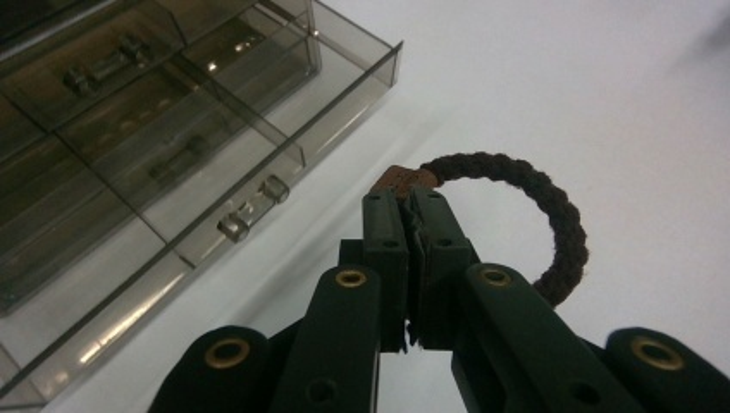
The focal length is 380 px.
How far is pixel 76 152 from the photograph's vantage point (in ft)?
0.56

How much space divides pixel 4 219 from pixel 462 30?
304mm

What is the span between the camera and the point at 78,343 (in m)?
0.14

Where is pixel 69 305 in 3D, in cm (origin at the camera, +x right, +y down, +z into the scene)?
(-15.7, 5.2, 19.7)

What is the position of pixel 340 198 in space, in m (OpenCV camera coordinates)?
(-0.015, -0.005, 0.224)

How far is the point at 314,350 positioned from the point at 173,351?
0.550 feet

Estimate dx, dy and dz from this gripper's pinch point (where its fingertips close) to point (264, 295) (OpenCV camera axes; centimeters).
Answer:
(-6.3, 3.9, 8.5)

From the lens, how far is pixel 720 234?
8.34 inches

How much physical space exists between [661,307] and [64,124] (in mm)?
299

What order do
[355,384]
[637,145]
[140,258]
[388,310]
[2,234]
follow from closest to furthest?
1. [355,384]
2. [388,310]
3. [2,234]
4. [140,258]
5. [637,145]

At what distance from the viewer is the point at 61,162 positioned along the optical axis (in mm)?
167

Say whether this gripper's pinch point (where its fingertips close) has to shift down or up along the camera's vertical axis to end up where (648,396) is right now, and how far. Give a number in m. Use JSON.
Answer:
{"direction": "down", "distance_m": 0.018}

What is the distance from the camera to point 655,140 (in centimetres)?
24.3

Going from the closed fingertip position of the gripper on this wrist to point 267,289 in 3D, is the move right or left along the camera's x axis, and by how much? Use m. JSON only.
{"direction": "left", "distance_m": 0.062}

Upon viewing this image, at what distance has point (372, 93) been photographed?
0.676 feet

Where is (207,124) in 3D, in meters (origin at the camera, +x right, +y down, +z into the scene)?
(-0.092, -0.048, 0.217)

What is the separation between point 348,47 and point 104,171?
0.470 feet

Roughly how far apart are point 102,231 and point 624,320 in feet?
0.94

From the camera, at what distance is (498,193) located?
0.739ft

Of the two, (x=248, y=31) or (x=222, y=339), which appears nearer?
(x=222, y=339)

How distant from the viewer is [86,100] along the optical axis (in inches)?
6.14

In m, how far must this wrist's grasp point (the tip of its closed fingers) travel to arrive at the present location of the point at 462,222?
0.11

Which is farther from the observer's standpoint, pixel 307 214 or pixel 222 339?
pixel 307 214

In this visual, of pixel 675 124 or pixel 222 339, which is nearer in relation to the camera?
pixel 222 339

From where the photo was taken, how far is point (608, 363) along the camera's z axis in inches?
2.19

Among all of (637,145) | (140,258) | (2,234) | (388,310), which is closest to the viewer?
(388,310)

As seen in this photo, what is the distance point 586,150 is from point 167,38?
0.25 m
